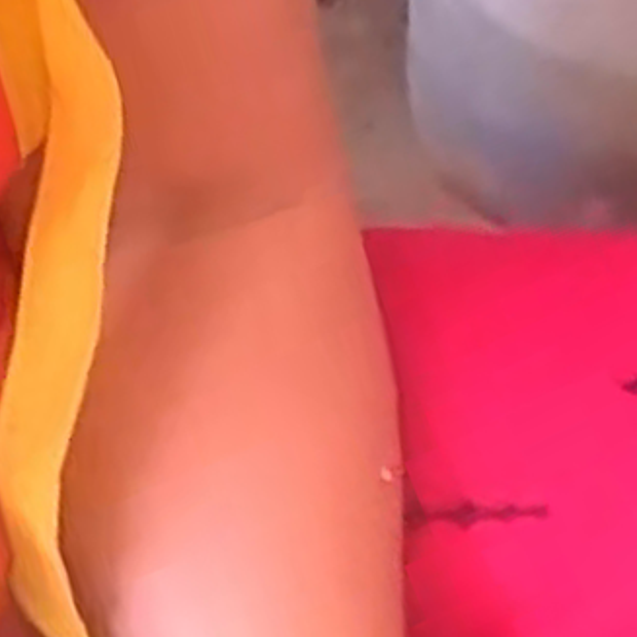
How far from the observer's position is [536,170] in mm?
886

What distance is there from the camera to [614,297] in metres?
0.339

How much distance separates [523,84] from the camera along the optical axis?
81.8 centimetres

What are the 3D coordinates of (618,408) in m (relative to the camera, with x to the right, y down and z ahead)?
(0.071, 0.022, 0.333)

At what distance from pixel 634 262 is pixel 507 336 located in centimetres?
3.6

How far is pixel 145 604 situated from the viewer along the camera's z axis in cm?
32.5

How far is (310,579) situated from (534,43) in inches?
20.66

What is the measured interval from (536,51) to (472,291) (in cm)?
46.8

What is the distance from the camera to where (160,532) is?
0.322m

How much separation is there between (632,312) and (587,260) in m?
0.018

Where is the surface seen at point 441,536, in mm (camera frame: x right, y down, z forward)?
(30, 53, 347)

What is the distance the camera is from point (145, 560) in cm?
32.3

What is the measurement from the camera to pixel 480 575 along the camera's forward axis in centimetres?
34.2

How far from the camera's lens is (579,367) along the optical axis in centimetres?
33.9

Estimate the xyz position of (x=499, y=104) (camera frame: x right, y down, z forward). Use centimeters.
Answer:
(11.0, -13.0, 84.0)

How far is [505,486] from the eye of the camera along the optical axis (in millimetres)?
340
